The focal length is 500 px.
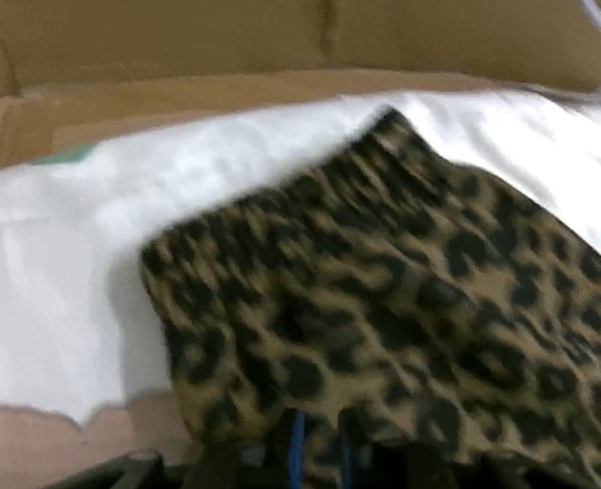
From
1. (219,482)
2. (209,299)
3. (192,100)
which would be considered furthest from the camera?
(192,100)

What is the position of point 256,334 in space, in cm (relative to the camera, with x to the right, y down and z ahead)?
(-1.6, 3.1, 17.1)

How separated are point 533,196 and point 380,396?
142mm

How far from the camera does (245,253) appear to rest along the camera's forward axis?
185 mm

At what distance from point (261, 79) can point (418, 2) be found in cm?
10.5

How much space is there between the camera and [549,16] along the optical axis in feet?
0.87

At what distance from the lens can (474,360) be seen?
185 millimetres

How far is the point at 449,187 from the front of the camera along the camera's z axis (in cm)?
20.8

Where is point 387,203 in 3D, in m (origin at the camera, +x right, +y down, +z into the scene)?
(0.035, -0.017, 0.201)

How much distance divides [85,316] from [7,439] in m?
0.06

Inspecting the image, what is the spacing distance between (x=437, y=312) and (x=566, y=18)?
0.23m

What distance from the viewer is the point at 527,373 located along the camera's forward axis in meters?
0.18

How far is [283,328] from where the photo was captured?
17.4 centimetres

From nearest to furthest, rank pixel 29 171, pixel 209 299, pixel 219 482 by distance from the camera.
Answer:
pixel 219 482, pixel 209 299, pixel 29 171

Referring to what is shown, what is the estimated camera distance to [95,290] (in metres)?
0.20

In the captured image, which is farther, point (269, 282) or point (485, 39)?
point (485, 39)

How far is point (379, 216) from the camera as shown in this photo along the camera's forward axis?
0.649 feet

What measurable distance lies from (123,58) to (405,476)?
0.929 ft

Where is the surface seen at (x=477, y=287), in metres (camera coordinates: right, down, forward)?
(0.072, 0.017, 0.192)

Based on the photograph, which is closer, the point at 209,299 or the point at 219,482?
the point at 219,482

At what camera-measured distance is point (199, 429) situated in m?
0.16

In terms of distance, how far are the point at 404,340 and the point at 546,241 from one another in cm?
8.7

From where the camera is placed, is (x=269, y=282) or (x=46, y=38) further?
(x=46, y=38)
